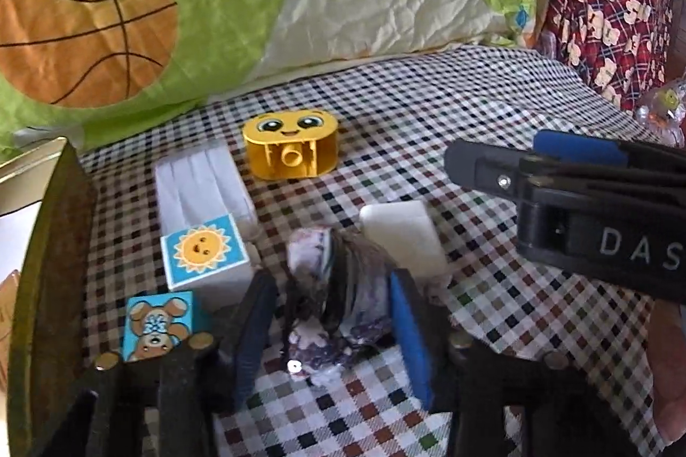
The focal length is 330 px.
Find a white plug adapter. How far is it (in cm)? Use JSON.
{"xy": [402, 236], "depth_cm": 15.1}
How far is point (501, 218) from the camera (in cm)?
18.4
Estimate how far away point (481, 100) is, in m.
0.288
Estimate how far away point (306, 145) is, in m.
0.204
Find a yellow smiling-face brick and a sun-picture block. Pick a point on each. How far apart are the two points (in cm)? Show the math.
Yellow smiling-face brick: at (289, 144), depth ≈ 20.2 cm
Sun-picture block: at (204, 252), depth ≈ 13.4 cm
Offset in the image plane ≈ 6.5 cm
Depth offset = 20.2 - 13.4 = 6.8 cm
Total distance = √(offset in the image plane² + depth offset²) = √(6.5² + 6.8²) = 9.4 cm
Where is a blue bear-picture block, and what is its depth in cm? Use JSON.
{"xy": [159, 324], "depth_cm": 10.7}
